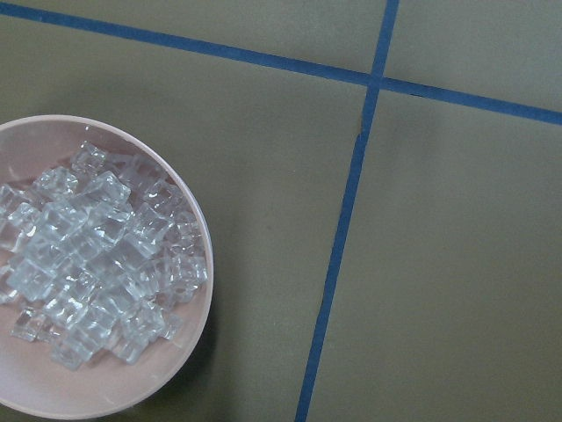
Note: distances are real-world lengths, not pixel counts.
How far do you reckon point (503, 369) is from point (192, 101)? Use a full sentence.
Point (503, 369) and point (192, 101) are 35.8 cm apart.
the depth at point (503, 369)? Use a full sentence.
Point (503, 369) sits 35.6 cm from the camera.
How far does the camera sit from point (59, 52)? Use a full sentence.
Point (59, 52) lies at roughly 34.8 cm from the camera.
please estimate depth for point (159, 278)
Use a full sentence.
The estimated depth of point (159, 278) from the camera is 30.3 cm.
Quick one: depth of point (206, 75)? Use a full sentence.
Point (206, 75) sits 34.5 cm from the camera.
What is the Euclidean distance between point (68, 294) and point (182, 267)? Use a full sentence.
Measured point to point, point (68, 294) and point (182, 267) are 8.7 cm apart.
Say whether point (182, 267) is located less than 17 cm from the camera that shot this. Answer yes or no.
No
What depth would a depth sensor at the camera report for point (68, 294)? Use a full sentence.
The camera sees point (68, 294) at a depth of 30.3 cm.
